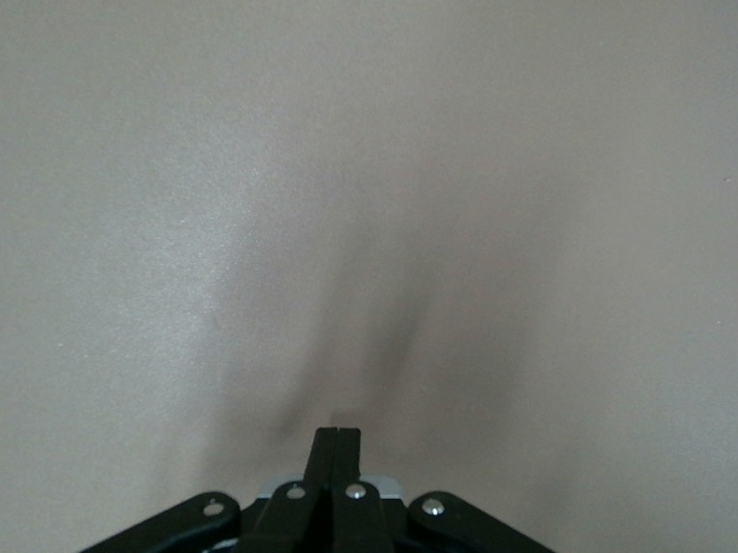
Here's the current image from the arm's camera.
Estimate the distance between the camera and the point at (477, 449).
19.2cm

Depth reading at the point at (527, 423)?
19.5cm

What depth would a depth sensor at the camera report for the point at (182, 471)?
17.5cm

Judging from the image, how far is the point at (527, 423) from the point at (137, 489)?
15.5cm

Please tell me the depth of the point at (220, 140) as seen from the camera.
17.8cm

